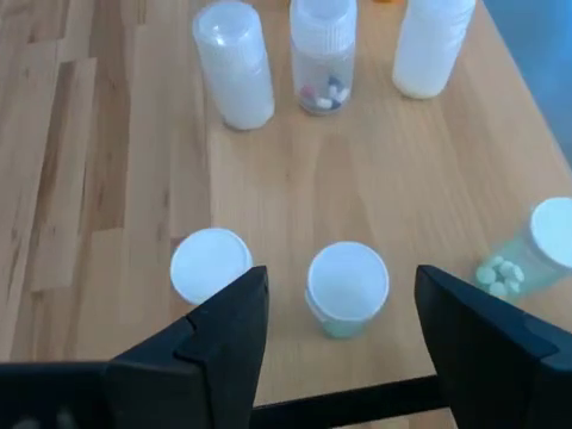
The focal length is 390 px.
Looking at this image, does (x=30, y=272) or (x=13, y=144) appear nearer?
(x=30, y=272)

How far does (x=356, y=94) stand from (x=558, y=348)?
20.1 cm

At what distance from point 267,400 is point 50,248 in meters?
0.298

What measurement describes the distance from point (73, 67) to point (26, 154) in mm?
124

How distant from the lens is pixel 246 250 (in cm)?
13.0

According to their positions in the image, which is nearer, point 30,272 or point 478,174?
point 478,174

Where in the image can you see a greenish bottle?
(348,286)

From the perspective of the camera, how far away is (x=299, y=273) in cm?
18.9

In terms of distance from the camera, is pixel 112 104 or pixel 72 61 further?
pixel 72 61

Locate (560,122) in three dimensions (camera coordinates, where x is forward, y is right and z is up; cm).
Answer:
(139.5, 105.3, 35.4)

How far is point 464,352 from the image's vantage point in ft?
0.252

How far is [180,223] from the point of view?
0.372 metres

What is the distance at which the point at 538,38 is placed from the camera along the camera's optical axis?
1589 mm

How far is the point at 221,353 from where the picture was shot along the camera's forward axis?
0.217 feet

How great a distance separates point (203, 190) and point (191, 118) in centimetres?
9.1

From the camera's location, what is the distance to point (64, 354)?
1.079 ft

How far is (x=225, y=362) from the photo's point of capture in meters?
0.068

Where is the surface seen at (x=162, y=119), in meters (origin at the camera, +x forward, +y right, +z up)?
(0.427, -0.133, 0.103)
